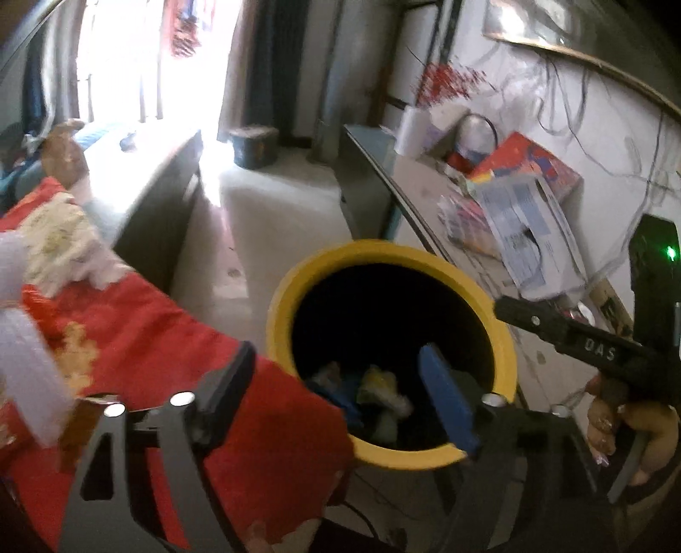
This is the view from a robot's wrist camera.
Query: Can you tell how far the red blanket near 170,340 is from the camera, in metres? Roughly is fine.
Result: 0.14
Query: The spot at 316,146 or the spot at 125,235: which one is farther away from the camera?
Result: spot at 316,146
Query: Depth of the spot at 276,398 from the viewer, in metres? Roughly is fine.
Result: 0.13
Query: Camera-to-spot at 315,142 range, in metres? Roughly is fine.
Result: 1.68
